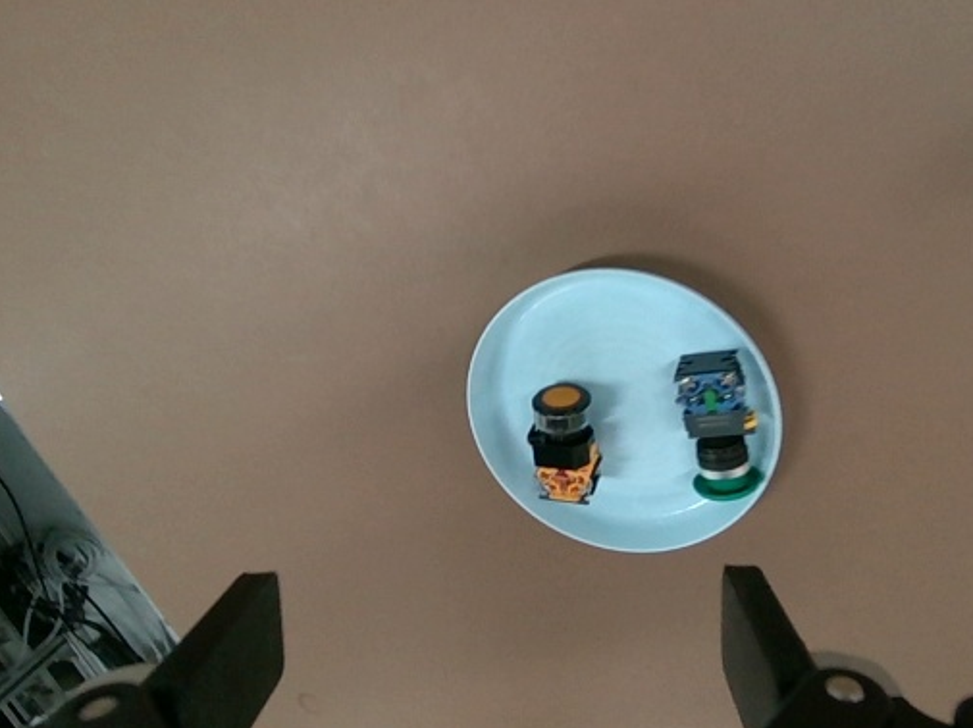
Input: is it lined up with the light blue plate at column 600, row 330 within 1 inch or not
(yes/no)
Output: No.
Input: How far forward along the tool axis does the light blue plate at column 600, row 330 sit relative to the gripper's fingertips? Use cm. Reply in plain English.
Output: The axial distance from the jaws to the light blue plate at column 600, row 330 is 27.6 centimetres.
